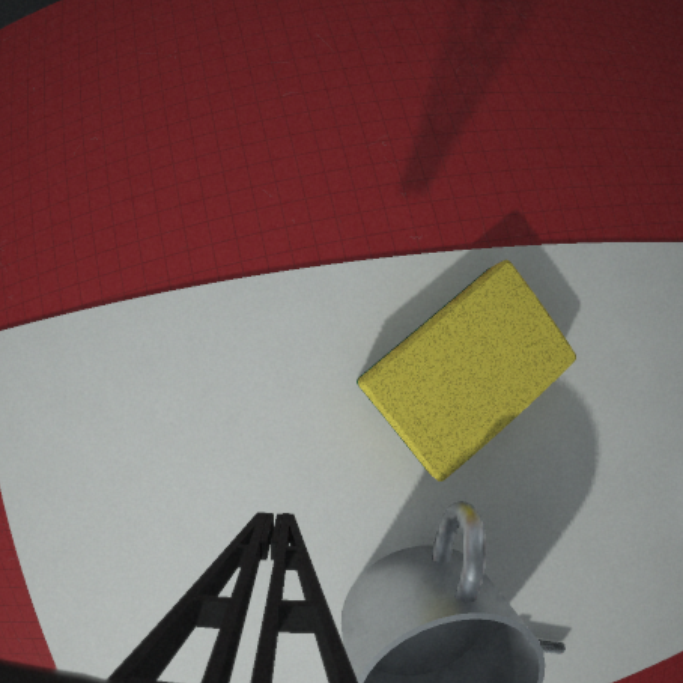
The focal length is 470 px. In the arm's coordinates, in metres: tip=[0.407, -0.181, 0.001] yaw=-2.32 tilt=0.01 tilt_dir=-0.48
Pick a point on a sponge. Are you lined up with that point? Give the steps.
Sponge: at (468, 370)
Going straight down, the gripper lands at: (290, 457)
Offset right in the image ≈ 0.084 m
Offset up in the image ≈ 0.046 m
Image right, in the arm's axes = (cos(yaw), sin(yaw)) = (cos(-2.32), sin(-2.32)) = (-0.681, -0.732)
Image up, in the arm's axes = (-sin(yaw), cos(yaw)) = (0.732, -0.681)
Move = offset right × image right + offset up × image up = 0.084 × (-0.681, -0.732) + 0.046 × (0.732, -0.681) = (-0.024, -0.093) m
Goal = tip + move = (0.407, -0.181) + (-0.024, -0.093) = (0.383, -0.274) m
Distance to move = √((-0.024)² + (-0.093)²) = 0.096 m
Lined up (within 0.02 m)? 0.096 ≥ 0.02, so no
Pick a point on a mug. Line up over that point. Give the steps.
Mug: at (447, 664)
Going straight down, the gripper lands at: (290, 457)
Offset right in the image ≈ 0.095 m
Offset up in the image ≈ -0.129 m
Image right, in the arm's axes = (cos(yaw), sin(yaw)) = (cos(-2.32), sin(-2.32)) = (-0.681, -0.732)
Image up, in the arm's axes = (-sin(yaw), cos(yaw)) = (0.732, -0.681)
Move = offset right × image right + offset up × image up = 0.095 × (-0.681, -0.732) + (-0.129) × (0.732, -0.681) = (-0.159, 0.018) m
Goal = tip + move = (0.407, -0.181) + (-0.159, 0.018) = (0.248, -0.163) m
Distance to move = √((-0.159)² + 0.018²) = 0.160 m
Lined up to begin with (within 0.02 m)? 0.160 ≥ 0.02, so no
